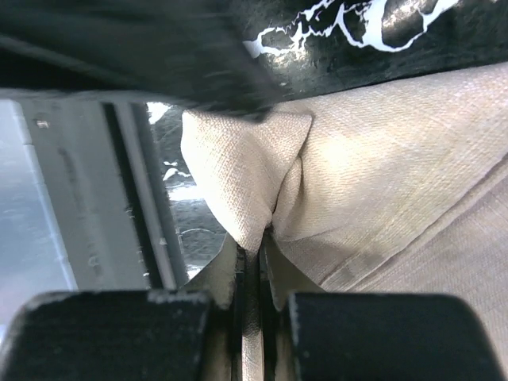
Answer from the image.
Question: What side-to-side motion aligns the claw with the cloth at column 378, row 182, in meters?
Answer: right 0.044

